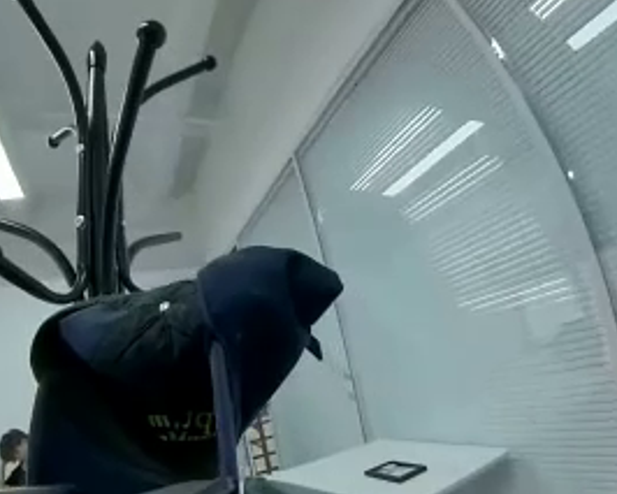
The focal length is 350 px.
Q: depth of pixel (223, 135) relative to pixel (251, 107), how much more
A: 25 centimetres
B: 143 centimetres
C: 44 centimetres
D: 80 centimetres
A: C: 44 centimetres
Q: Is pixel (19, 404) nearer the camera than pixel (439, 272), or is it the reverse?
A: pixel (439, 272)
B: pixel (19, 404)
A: A: pixel (439, 272)
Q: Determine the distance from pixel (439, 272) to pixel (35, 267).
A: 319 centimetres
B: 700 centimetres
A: A: 319 centimetres
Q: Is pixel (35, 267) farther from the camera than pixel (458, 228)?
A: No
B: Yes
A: B: Yes
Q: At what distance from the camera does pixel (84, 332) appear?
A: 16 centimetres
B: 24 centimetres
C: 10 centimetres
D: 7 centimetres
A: A: 16 centimetres
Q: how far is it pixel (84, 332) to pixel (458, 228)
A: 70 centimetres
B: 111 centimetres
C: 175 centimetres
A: B: 111 centimetres
